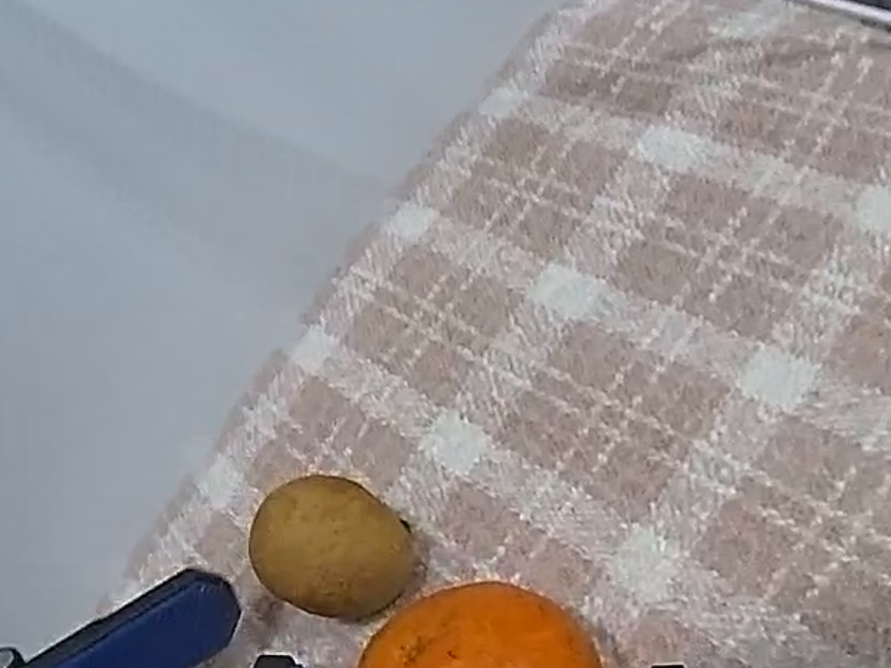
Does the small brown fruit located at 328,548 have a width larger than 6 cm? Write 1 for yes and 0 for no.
0
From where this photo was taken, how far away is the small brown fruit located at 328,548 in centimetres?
15.1
